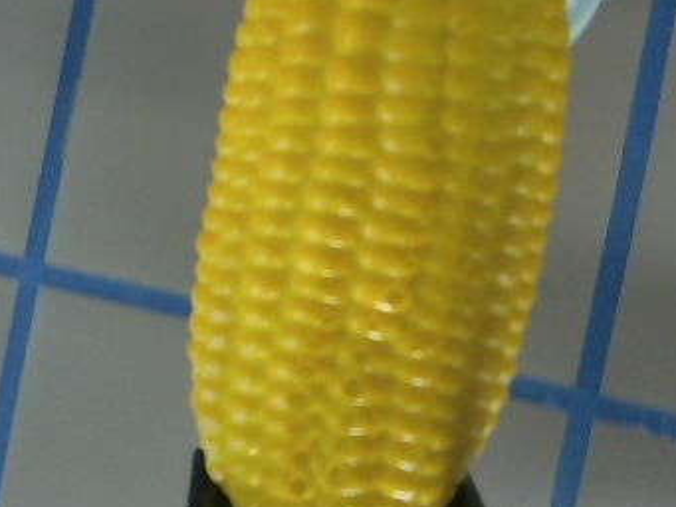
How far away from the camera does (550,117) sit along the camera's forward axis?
13.7cm

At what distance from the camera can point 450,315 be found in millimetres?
132

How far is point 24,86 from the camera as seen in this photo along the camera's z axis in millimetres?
381

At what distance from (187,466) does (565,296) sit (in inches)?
6.69

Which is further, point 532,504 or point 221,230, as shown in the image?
point 532,504

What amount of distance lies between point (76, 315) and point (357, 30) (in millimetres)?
289

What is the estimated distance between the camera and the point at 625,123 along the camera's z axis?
0.37 metres

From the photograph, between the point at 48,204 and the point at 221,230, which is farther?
the point at 48,204

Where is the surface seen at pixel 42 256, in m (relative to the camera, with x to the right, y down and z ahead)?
(-0.127, 0.002, 0.387)

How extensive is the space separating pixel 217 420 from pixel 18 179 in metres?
0.28

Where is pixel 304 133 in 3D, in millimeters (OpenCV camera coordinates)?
(-5, -17, 131)

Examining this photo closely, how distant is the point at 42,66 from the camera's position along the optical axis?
0.38 metres

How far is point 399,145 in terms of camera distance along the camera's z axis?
0.421 ft

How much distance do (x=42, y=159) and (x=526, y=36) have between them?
11.56 inches

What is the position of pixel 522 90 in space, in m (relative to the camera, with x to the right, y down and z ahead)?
(0.026, -0.024, 0.133)

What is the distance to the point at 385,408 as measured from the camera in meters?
0.13

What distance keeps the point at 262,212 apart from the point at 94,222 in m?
0.27

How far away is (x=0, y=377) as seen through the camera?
39.3 centimetres

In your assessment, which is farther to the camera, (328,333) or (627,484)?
(627,484)

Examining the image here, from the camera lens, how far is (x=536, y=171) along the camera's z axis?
5.39 inches

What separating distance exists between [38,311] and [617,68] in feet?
0.85
